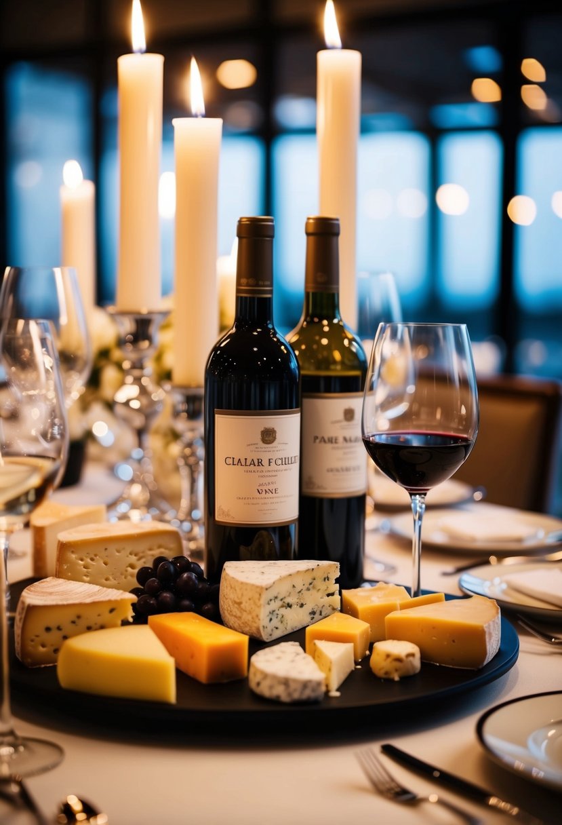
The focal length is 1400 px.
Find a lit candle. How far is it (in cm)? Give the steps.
Position in the image: (194, 239)
Endpoints: (192, 385), (194, 60)
Apparent size = √((194 - 192)² + (385 - 60)²) = 325 px
Actual size ≈ 28.0 cm
Depth = focal length · actual size / apparent size = 1400 · 28.0 / 325 = 120.6 cm
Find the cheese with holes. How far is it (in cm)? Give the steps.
Position in the image: (114, 551)
Endpoints: (57, 561), (180, 539)
Apparent size = √((180 - 57)² + (561 - 539)²) = 125 px
Actual size ≈ 9.4 cm
Depth = focal length · actual size / apparent size = 1400 · 9.4 / 125 = 105.3 cm
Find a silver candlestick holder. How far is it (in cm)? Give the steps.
Position in the image: (138, 412)
Endpoints: (137, 312), (140, 520)
Apparent size = √((140 - 137)² + (520 - 312)²) = 208 px
Actual size ≈ 19.9 cm
Depth = focal length · actual size / apparent size = 1400 · 19.9 / 208 = 133.9 cm
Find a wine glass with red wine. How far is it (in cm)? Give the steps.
Position in the image: (419, 410)
Endpoints: (415, 593), (422, 323)
Apparent size = √((422 - 415)² + (593 - 323)²) = 270 px
Actual size ≈ 19.5 cm
Depth = focal length · actual size / apparent size = 1400 · 19.5 / 270 = 101.1 cm
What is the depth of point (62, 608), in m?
0.91
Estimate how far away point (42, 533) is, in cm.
113.3
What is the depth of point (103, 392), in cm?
153.6
